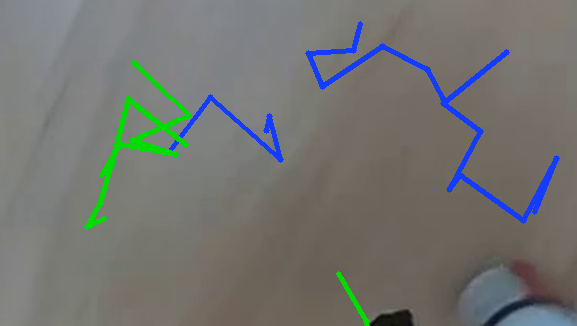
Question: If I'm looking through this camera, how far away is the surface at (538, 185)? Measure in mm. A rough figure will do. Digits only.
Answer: 116

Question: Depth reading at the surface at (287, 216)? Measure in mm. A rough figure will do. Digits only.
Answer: 122

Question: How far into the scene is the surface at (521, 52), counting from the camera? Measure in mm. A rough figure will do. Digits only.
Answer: 114

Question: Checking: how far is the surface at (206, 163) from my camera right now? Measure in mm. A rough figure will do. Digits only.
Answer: 122

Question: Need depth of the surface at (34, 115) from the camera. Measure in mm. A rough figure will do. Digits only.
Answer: 125

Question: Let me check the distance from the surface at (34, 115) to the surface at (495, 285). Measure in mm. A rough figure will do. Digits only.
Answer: 84

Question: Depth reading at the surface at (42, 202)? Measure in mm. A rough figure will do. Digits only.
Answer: 127

